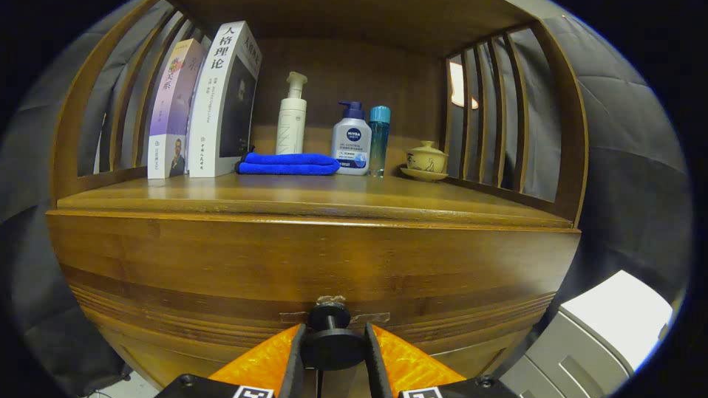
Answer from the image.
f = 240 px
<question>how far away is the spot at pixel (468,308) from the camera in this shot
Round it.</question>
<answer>~17 centimetres</answer>
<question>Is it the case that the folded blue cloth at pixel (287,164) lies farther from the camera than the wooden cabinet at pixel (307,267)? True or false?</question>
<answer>true</answer>
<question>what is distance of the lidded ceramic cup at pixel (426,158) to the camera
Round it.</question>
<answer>~41 centimetres</answer>
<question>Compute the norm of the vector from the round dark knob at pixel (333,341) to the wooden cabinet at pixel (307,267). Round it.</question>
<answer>~5 centimetres</answer>
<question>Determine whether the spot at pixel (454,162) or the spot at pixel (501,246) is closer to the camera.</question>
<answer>the spot at pixel (501,246)</answer>
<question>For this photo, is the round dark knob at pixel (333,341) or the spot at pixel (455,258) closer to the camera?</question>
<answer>the round dark knob at pixel (333,341)</answer>
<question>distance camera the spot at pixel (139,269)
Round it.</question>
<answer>~11 centimetres</answer>
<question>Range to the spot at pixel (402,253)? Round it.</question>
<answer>~14 centimetres</answer>
